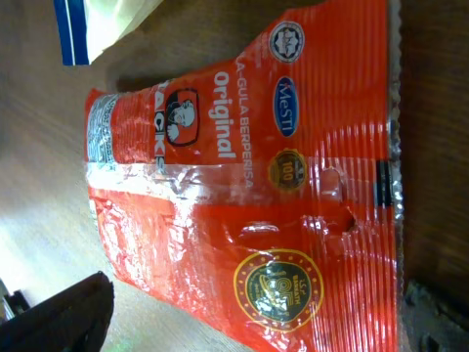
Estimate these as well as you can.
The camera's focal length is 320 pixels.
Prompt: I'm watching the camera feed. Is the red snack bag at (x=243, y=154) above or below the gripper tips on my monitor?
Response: above

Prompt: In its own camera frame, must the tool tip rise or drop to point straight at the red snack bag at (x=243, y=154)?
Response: up

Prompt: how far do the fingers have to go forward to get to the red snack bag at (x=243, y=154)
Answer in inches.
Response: 0.4

